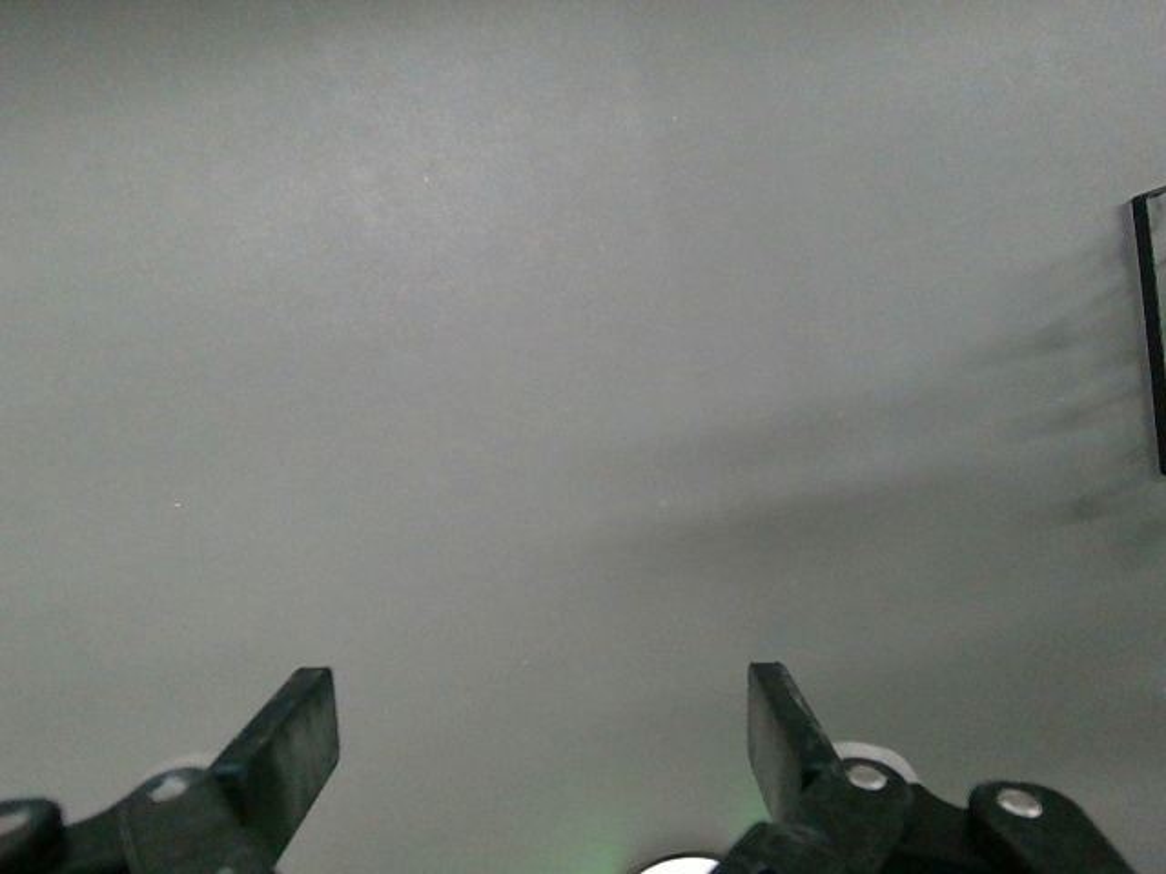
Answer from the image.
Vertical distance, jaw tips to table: 16 inches
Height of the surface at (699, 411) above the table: 0 inches
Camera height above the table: 22 inches
